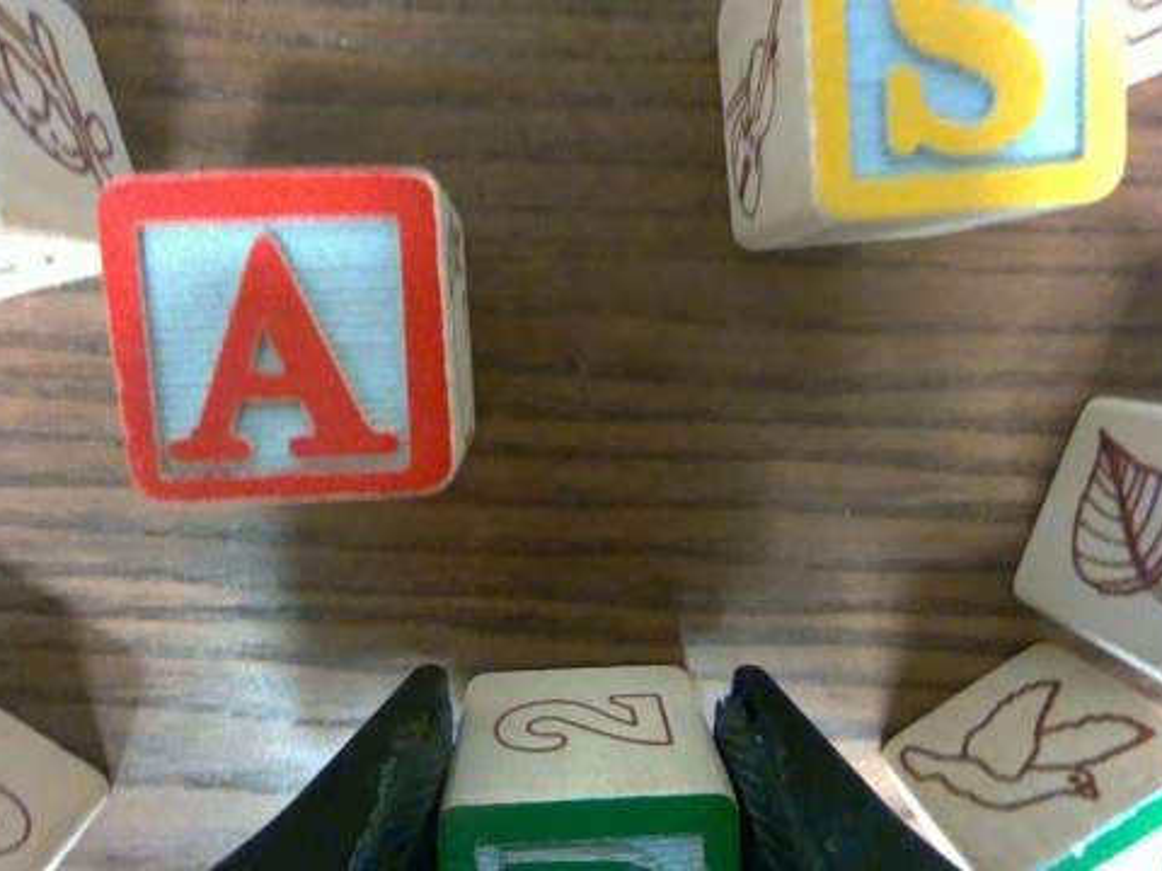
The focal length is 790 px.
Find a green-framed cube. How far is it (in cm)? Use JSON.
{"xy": [584, 751], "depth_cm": 8.1}
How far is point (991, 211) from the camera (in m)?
0.07
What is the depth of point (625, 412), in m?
0.10
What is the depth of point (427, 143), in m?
0.10
